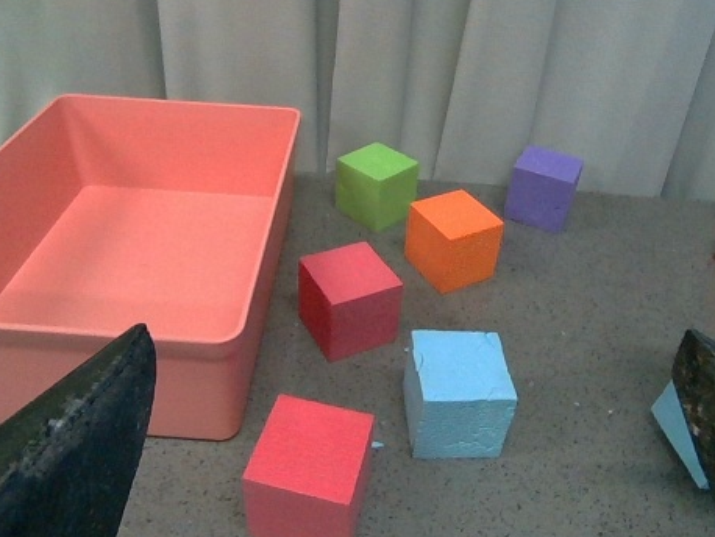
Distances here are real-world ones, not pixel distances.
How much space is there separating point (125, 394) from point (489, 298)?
499mm

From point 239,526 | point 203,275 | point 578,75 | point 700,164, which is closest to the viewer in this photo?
point 239,526

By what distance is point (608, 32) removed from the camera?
613mm

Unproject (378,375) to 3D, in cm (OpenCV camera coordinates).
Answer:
(1.6, 8.1, 47.9)

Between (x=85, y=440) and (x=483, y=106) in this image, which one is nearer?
(x=85, y=440)

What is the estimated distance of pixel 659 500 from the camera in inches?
16.03

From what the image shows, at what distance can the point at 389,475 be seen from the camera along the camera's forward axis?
1.346 ft

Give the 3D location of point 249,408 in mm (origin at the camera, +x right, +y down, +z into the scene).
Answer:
(-77, 99, 448)

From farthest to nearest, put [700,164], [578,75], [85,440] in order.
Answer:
1. [700,164]
2. [578,75]
3. [85,440]

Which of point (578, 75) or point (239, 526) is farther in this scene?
point (578, 75)

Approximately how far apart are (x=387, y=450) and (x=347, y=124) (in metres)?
0.39

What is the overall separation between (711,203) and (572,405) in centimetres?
40.2

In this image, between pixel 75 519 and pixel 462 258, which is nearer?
pixel 75 519

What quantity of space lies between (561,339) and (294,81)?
1.244 feet

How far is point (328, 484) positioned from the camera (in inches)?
13.16

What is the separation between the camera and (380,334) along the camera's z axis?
19.47 inches

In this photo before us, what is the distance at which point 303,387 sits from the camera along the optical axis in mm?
464

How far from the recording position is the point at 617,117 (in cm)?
66.5

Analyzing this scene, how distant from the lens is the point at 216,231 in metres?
0.61

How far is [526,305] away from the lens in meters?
0.56

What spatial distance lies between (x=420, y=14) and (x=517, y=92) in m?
0.13

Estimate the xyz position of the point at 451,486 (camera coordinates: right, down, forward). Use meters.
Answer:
(0.061, 0.139, 0.407)

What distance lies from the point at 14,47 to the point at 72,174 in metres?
0.18
